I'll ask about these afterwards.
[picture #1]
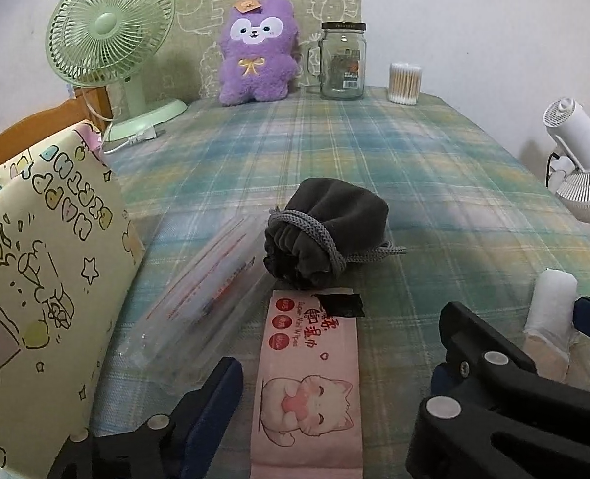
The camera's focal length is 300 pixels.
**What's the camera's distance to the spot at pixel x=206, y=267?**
14.1 cm

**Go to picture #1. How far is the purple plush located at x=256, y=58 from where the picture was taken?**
44.0 cm

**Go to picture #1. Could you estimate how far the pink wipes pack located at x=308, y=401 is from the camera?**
9.8 cm

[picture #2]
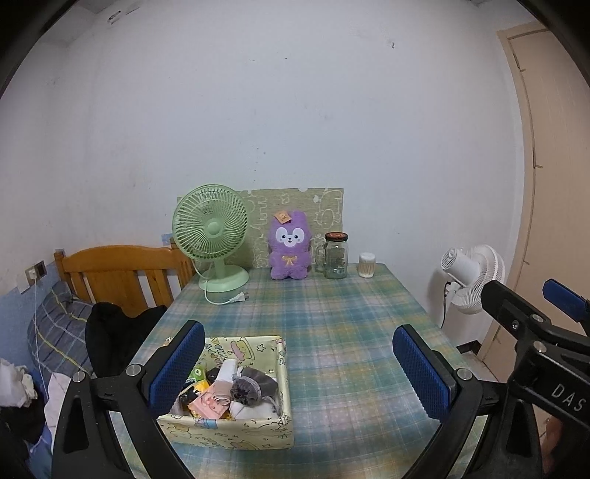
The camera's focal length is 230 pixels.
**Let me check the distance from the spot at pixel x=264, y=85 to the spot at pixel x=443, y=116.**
70.0 cm

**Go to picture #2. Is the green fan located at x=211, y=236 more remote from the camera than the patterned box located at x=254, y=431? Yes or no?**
yes

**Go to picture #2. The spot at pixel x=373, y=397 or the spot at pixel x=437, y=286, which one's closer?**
the spot at pixel x=373, y=397

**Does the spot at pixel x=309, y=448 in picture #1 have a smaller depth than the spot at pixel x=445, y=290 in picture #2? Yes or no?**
yes

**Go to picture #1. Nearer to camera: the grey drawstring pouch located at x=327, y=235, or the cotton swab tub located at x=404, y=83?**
the grey drawstring pouch

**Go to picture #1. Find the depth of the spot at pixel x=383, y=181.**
23.5 cm

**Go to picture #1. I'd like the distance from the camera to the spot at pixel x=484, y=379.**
5.8 cm

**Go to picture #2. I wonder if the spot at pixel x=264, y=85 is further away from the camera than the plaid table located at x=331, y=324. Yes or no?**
yes

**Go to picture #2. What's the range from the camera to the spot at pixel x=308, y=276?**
75.6 cm

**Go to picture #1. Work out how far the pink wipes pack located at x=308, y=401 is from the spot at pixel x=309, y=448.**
1.8 cm

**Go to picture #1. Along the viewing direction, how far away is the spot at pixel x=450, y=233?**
18.1 cm

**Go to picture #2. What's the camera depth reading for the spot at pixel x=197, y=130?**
64.0 cm

